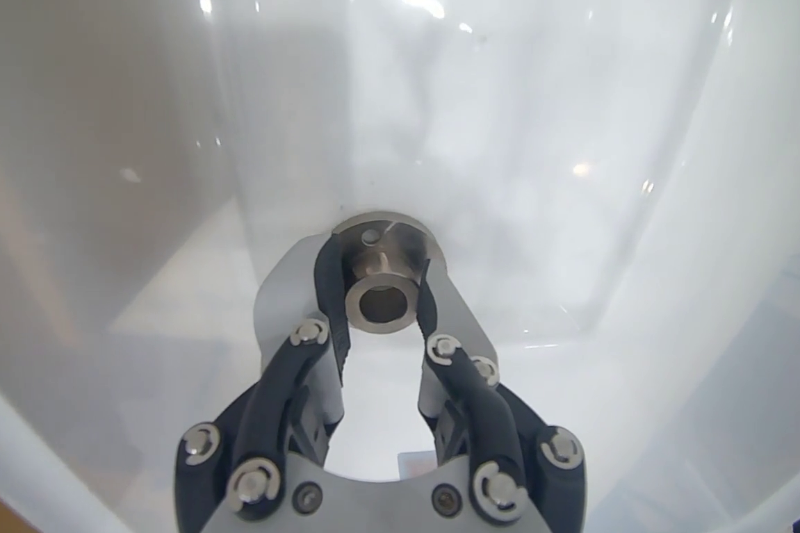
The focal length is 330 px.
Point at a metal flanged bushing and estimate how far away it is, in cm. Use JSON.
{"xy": [386, 249], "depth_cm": 13.1}
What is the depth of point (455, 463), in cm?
6.6
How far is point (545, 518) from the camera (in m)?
0.061
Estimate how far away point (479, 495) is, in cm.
5.8
